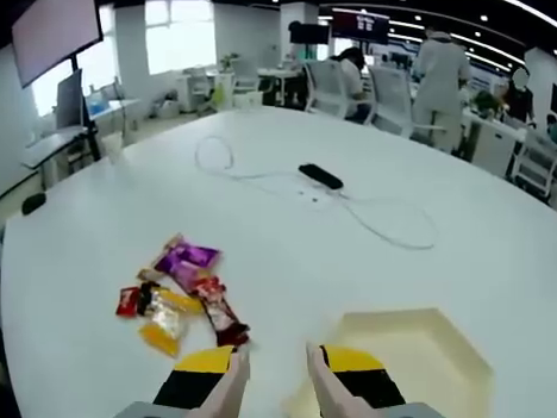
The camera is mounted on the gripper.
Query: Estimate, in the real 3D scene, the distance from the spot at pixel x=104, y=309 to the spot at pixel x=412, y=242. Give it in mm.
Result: Around 472 millimetres.
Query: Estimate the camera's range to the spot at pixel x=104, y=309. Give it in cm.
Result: The camera is 25.9 centimetres from the spot at pixel x=104, y=309.
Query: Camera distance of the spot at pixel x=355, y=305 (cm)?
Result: It's 27.7 centimetres away.
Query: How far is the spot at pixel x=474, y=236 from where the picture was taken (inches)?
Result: The camera is 14.9 inches from the spot at pixel x=474, y=236.
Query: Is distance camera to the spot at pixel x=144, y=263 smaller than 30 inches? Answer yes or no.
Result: yes
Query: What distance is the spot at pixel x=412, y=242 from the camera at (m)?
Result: 0.368 metres.
